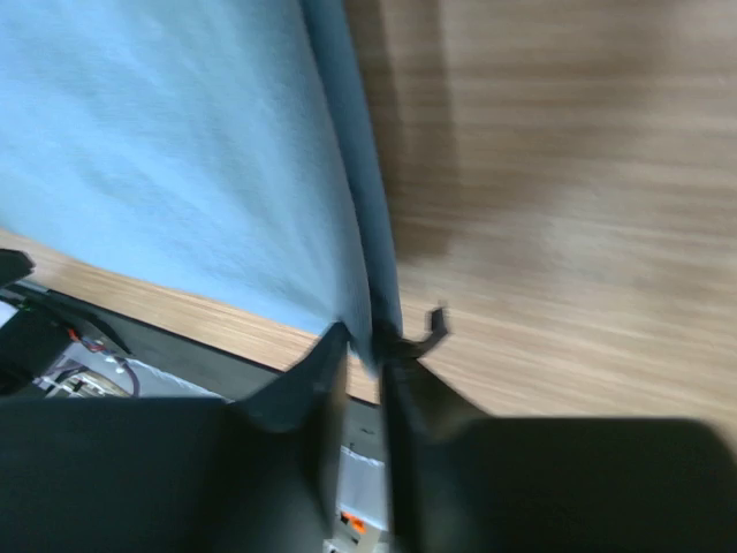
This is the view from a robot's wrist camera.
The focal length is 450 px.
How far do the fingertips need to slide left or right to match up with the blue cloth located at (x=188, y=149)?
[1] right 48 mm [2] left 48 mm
2
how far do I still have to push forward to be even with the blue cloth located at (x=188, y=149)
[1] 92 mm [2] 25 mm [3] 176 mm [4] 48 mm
2
